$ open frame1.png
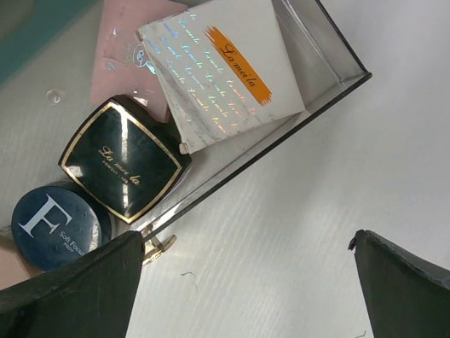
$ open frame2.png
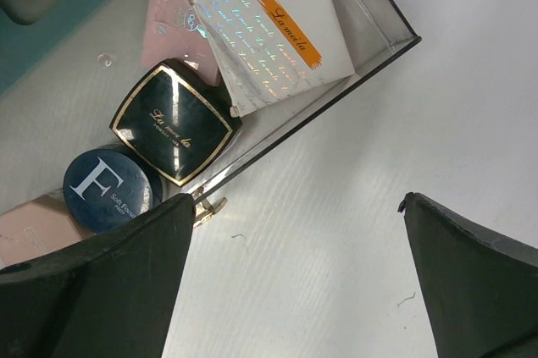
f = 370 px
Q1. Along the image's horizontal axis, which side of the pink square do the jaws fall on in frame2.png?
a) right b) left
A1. a)

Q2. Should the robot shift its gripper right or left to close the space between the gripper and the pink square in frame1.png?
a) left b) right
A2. a)

